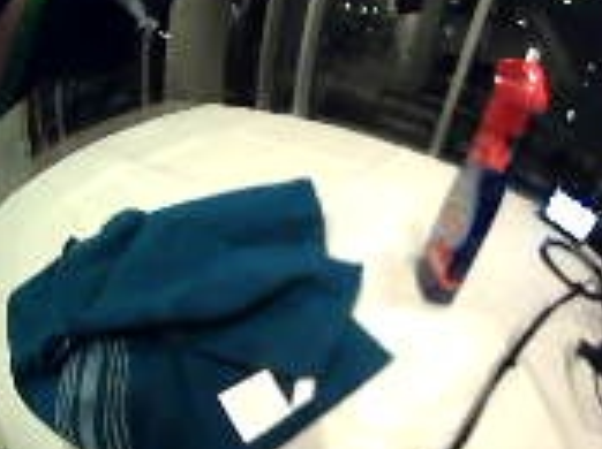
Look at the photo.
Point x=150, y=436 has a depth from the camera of 13.5cm.
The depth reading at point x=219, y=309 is 20.7cm.
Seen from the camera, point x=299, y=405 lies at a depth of 16.9cm.
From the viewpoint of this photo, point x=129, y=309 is 19.4cm away.
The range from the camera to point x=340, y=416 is 16.6cm.
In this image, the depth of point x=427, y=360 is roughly 20.3cm.
